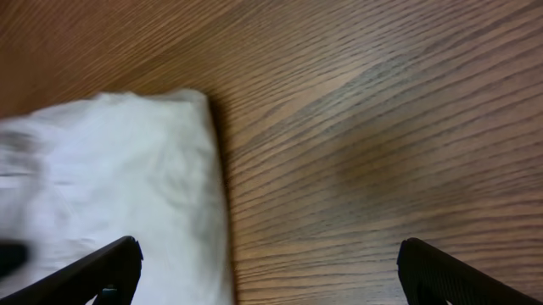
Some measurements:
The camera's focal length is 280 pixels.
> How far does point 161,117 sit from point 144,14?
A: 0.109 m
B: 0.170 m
A
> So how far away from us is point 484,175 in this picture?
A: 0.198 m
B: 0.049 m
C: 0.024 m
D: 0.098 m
A
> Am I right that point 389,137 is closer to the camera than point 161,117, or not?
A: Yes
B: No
A
